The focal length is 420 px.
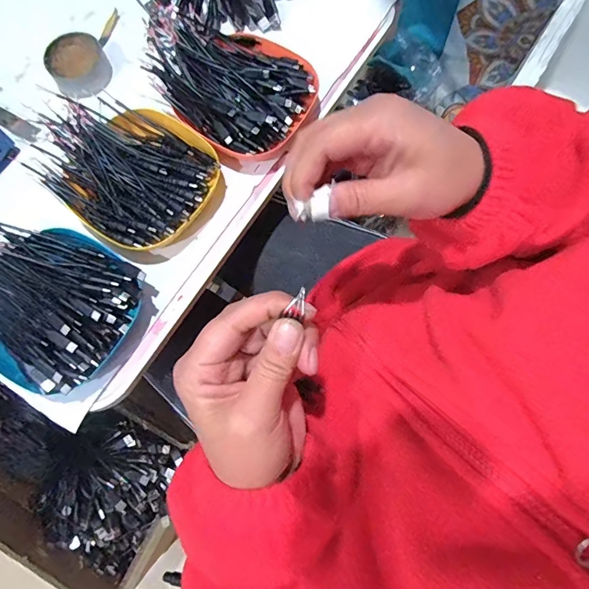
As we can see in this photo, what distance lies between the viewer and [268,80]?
426mm

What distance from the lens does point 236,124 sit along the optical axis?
0.408 meters

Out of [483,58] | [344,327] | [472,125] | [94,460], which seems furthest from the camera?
[483,58]

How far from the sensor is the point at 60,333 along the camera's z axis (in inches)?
14.01

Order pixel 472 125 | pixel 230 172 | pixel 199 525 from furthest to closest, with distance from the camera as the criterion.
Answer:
pixel 230 172
pixel 472 125
pixel 199 525

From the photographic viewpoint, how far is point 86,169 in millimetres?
405

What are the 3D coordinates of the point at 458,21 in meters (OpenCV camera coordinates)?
(0.302, -0.504, 0.767)

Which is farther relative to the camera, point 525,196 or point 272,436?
point 525,196

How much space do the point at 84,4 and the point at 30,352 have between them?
42.8 cm

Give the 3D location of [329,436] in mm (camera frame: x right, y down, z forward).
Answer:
(25, 103, 302)

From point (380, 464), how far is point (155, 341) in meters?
0.240

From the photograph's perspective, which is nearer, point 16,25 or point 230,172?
point 230,172

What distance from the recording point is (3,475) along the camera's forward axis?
2.398 feet

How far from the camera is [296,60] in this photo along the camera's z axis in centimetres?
44.7

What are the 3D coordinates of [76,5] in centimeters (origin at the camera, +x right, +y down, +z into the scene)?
(-26.3, -34.8, 50.0)

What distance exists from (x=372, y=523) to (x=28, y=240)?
0.372m

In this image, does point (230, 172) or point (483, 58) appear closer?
point (230, 172)

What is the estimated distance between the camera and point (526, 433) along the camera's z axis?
204mm

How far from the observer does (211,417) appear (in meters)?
0.216

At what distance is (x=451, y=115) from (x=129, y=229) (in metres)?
0.831

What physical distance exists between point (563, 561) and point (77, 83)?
22.45 inches

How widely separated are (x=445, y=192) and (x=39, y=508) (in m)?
0.720

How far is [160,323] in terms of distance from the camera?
0.399 metres
